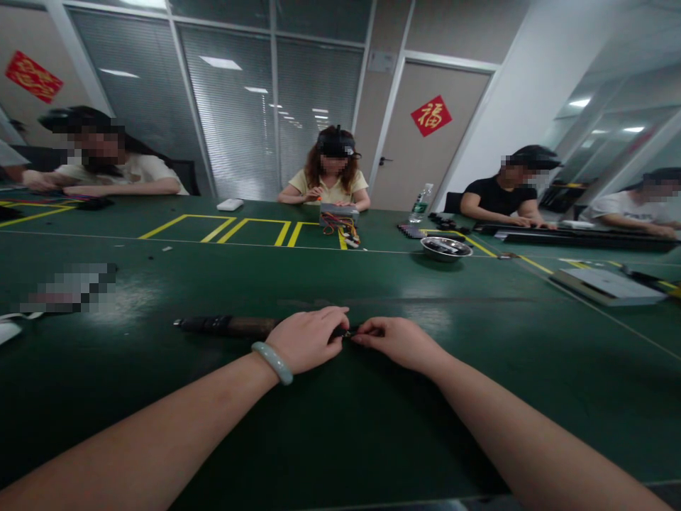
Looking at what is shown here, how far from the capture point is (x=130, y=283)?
46.9 cm

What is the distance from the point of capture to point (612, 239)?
3.330 ft

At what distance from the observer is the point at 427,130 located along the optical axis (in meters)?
2.348

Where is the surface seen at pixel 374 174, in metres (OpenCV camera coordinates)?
(0.442, -1.372, 2.799)

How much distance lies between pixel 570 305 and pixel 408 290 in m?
0.409

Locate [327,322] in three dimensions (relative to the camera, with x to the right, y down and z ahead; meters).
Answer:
(-0.019, 0.127, 0.317)

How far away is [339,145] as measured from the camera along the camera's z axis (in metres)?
0.963

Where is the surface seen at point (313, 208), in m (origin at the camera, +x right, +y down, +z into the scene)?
(-0.159, -0.362, 1.278)

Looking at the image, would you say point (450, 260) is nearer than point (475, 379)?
No

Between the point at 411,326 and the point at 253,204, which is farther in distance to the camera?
the point at 253,204

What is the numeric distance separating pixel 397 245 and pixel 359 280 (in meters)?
0.302

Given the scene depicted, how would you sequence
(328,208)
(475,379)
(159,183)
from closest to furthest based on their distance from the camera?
(475,379), (328,208), (159,183)

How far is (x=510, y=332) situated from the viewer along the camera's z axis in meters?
0.429

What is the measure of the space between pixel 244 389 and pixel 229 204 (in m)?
0.955

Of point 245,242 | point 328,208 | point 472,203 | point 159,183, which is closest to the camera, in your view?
point 245,242

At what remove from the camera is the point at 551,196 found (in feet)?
19.327

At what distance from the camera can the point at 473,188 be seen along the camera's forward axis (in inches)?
54.51

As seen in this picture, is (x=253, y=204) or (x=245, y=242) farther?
(x=253, y=204)

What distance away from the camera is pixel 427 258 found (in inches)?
27.77

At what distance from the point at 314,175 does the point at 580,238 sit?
4.261 ft

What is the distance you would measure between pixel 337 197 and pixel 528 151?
99.4 centimetres

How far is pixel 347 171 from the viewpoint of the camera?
1.100 meters

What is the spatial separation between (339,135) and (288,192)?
462mm
